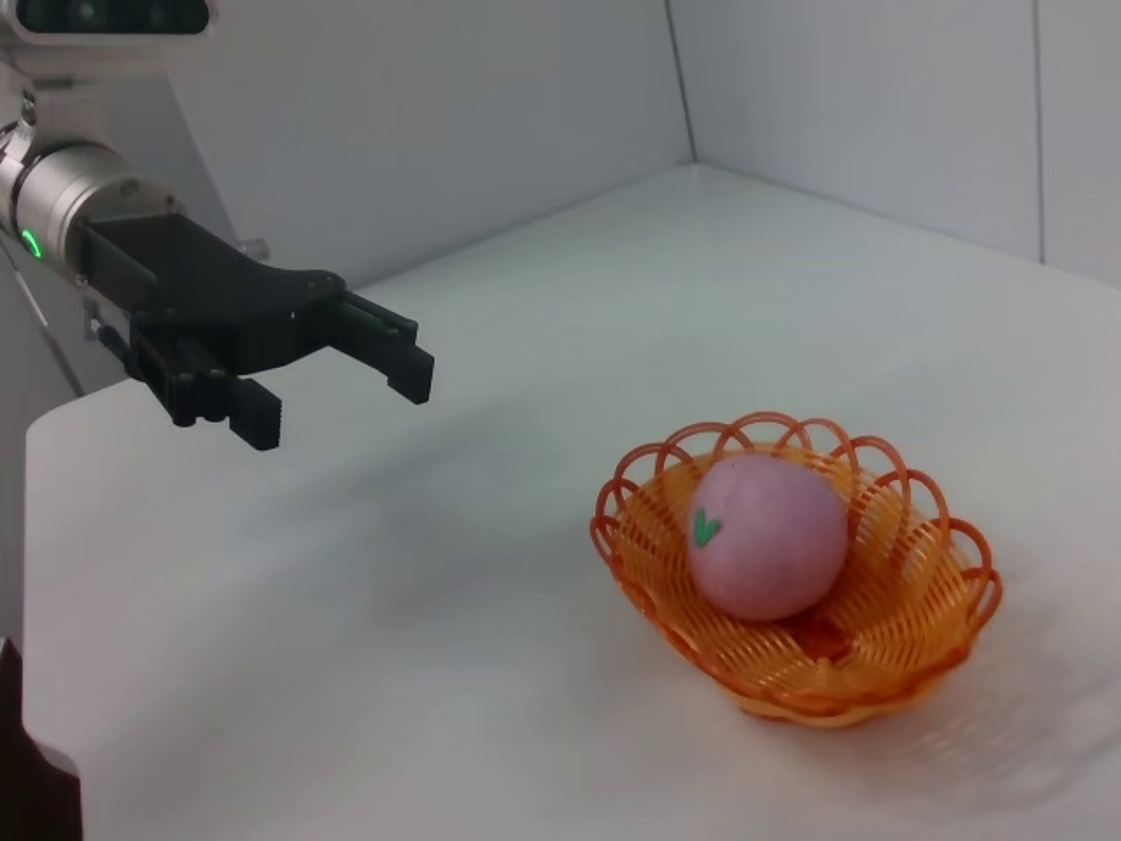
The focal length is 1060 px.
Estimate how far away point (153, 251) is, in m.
0.414
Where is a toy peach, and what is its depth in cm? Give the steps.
Pixel: (766, 535)
Opposite edges: (761, 621), (775, 457)
Size in pixels = √((775 − 761)² + (621 − 457)²) = 165 px
Real size ≈ 6.5 cm
Depth = focal length × real size ÷ size in pixels = 1060 × 6.5 ÷ 165 = 41.8 cm
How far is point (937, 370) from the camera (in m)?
0.555
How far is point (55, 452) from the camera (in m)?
0.751
